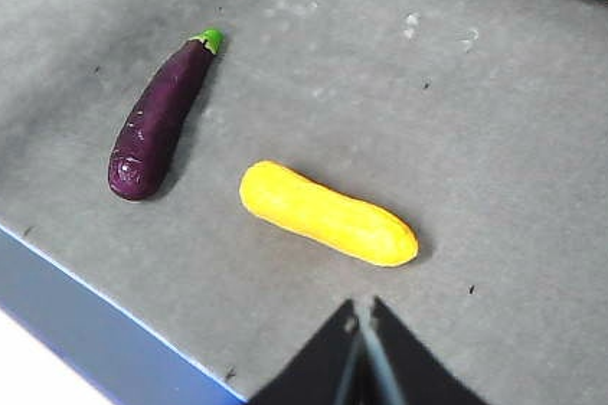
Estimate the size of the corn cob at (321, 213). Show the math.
Physical size ≈ 13.0 cm
Edges: (241, 179), (417, 254)
Size in the image = √((417 - 241)² + (254 - 179)²) = 191 px
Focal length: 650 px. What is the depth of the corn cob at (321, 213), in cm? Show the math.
Depth = focal length × physical size / size in the image = 650 × 13.0 / 191 = 44.2 cm
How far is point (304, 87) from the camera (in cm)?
50.8
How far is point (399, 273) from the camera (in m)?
0.418
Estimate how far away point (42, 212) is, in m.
0.511
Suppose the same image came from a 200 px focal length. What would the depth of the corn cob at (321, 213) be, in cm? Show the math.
Depth = focal length × physical size / size in the image = 200 × 13.0 / 191 = 13.6 cm
